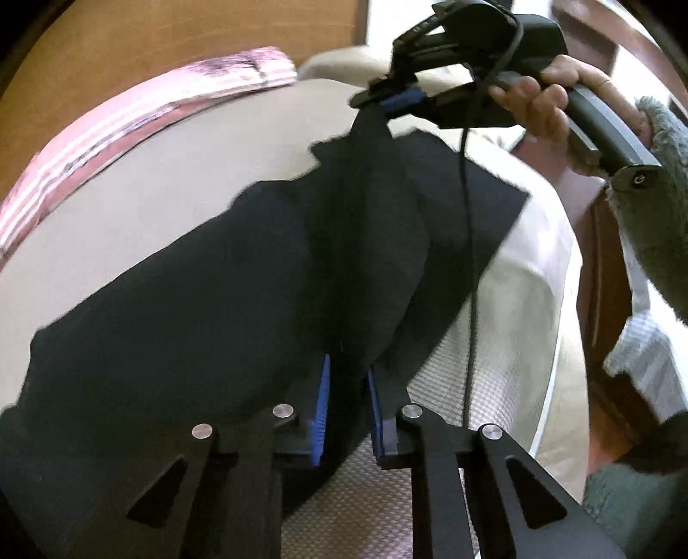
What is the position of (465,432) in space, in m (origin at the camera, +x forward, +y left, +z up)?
(0.069, -0.038, -0.045)

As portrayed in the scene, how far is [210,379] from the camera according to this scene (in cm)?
13.6

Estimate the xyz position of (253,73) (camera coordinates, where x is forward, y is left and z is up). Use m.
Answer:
(0.357, 0.177, 0.418)

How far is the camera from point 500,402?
0.461 feet

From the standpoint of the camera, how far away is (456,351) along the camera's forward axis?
0.16 m

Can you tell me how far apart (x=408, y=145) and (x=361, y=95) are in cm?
14.9

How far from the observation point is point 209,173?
0.25m

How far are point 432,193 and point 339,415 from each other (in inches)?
8.84

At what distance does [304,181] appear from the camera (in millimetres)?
225

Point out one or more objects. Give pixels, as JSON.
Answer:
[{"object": "thin black cable", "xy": [472, 266]}, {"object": "sleeve", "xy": [662, 198]}]

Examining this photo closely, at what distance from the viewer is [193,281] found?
0.17 metres

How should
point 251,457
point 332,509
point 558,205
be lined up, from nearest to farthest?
point 251,457 → point 332,509 → point 558,205

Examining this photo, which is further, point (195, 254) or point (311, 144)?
point (311, 144)

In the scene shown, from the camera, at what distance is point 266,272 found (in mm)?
174

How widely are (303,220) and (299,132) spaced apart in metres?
0.20

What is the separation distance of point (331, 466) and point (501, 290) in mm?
179

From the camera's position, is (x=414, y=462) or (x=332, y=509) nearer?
(x=414, y=462)

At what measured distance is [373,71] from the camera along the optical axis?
1.655 ft
